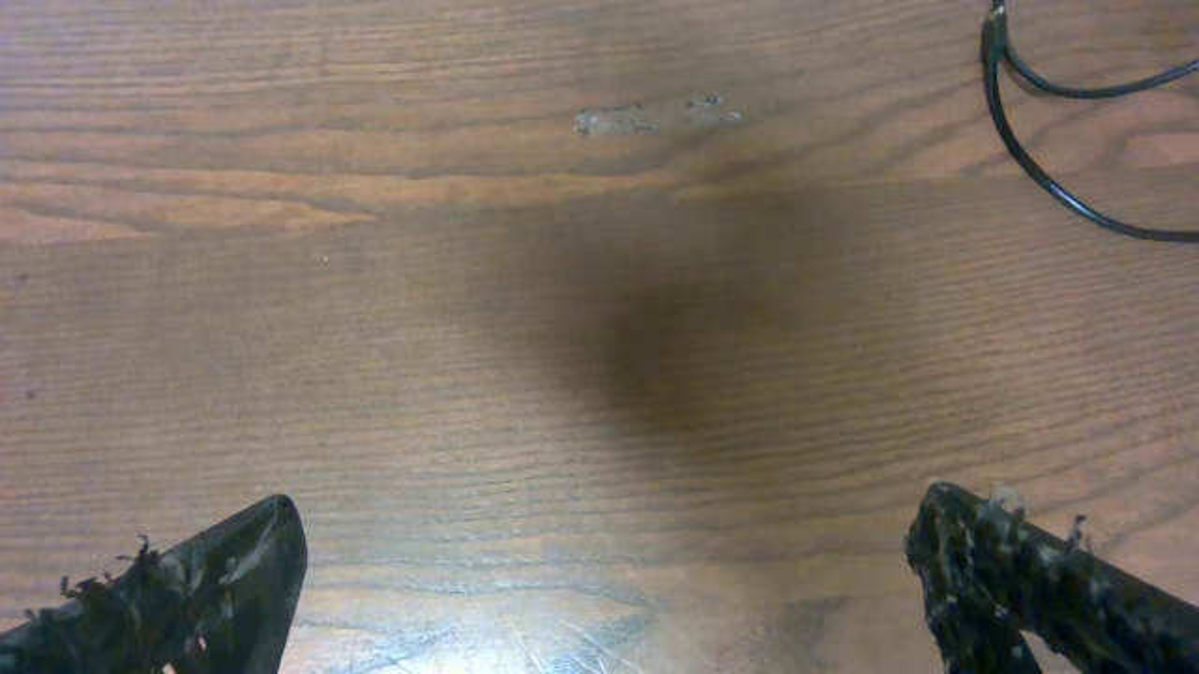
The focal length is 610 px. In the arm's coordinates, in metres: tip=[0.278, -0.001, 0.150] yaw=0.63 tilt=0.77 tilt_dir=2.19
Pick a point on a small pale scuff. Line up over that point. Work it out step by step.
Small pale scuff: pixel (652, 115)
Going straight down, the gripper lands at: (591, 553)
Offset right in the image ≈ 0.029 m
Offset up in the image ≈ 0.205 m
Image right, in the arm's axes = (cos(yaw), sin(yaw)) = (cos(0.63), sin(0.63)) = (0.808, 0.589)
Image up, in the arm's axes = (-sin(yaw), cos(yaw)) = (-0.589, 0.808)
Move = offset right * image right + offset up * image up = 0.029 * (0.808, 0.589) + 0.205 * (-0.589, 0.808) = (-0.097, 0.183) m
New position = tip + move = (0.278, -0.001) + (-0.097, 0.183) = (0.181, 0.182) m
Distance to move = sqrt((-0.097)^2 + 0.183^2) = 0.207 m
Lined up before moving (within 0.02 m)? 0.207 >= 0.02, so no
